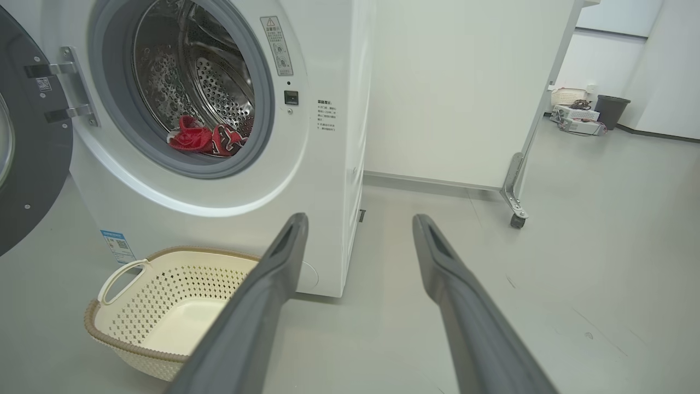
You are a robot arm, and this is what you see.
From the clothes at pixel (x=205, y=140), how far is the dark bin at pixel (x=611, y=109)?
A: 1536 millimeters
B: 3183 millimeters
B
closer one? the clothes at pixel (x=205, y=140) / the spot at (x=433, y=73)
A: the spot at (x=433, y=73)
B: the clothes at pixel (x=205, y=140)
B
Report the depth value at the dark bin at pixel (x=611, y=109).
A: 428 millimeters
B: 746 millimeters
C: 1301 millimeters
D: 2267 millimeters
D
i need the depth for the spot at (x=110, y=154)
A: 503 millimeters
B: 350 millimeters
A
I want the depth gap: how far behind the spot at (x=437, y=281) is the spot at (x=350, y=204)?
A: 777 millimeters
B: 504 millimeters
B
